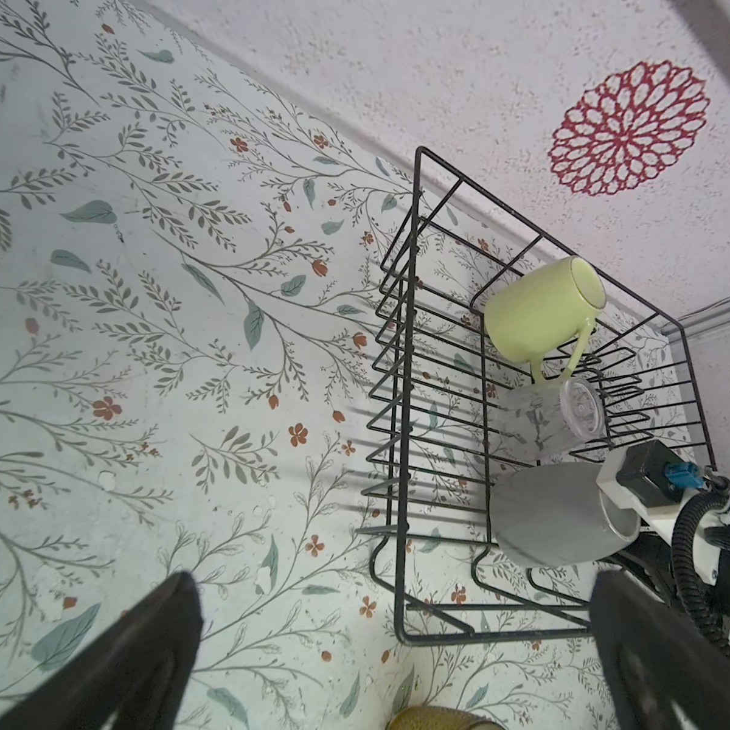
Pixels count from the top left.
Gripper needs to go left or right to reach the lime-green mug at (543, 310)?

right

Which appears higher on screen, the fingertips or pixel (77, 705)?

the fingertips

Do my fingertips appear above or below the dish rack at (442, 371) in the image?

below

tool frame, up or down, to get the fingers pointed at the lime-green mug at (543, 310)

down

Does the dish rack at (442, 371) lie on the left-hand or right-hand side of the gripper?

right

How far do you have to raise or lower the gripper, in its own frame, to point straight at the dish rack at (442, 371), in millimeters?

109 mm down

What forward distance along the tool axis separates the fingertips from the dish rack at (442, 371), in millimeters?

307 mm

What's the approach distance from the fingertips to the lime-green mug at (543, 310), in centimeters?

31.5 cm

